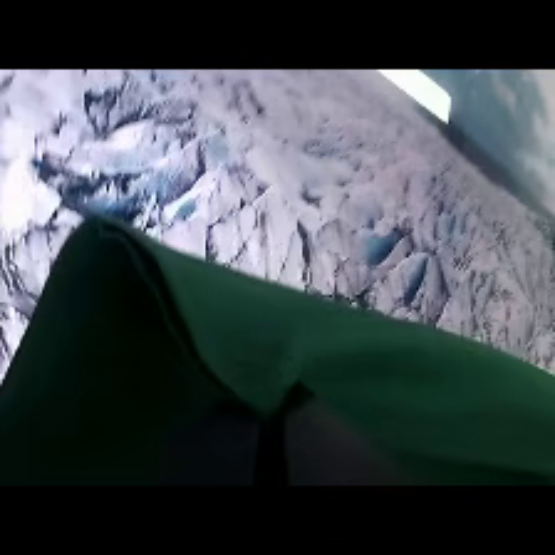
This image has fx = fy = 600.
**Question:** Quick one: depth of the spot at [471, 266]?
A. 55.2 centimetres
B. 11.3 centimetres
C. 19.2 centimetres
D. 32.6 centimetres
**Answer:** A

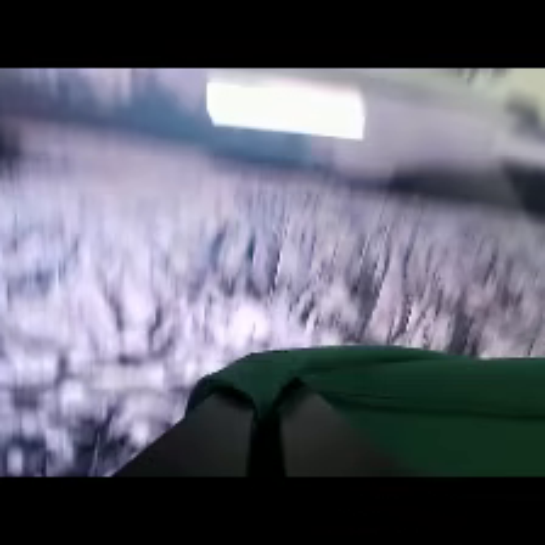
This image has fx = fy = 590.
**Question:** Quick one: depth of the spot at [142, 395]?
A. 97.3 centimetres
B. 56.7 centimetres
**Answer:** B

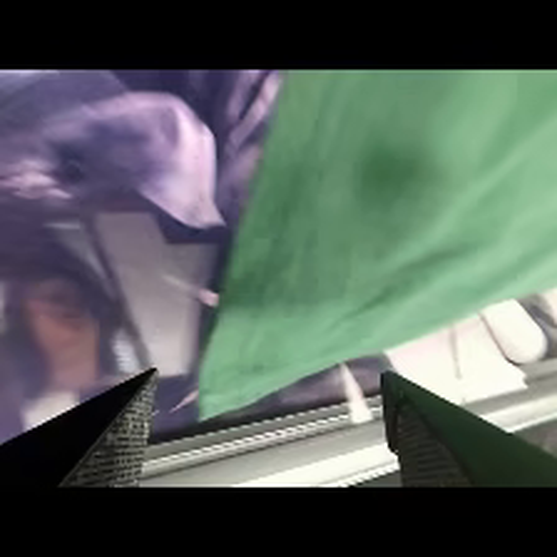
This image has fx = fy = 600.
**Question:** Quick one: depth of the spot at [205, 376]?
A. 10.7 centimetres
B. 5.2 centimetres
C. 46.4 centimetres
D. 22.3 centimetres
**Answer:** D

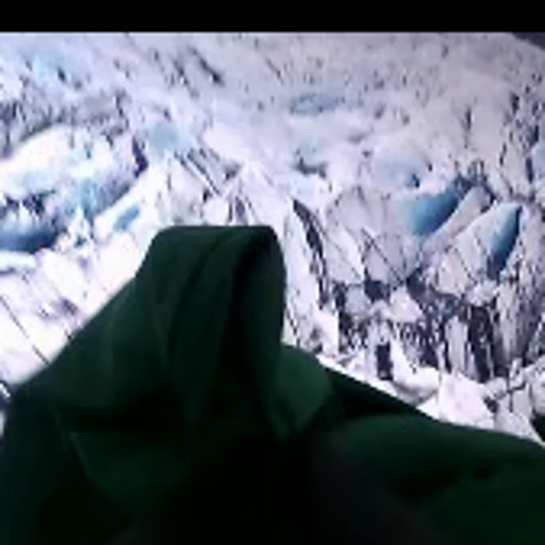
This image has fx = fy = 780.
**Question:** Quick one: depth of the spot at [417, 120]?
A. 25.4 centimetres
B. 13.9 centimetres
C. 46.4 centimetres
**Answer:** C

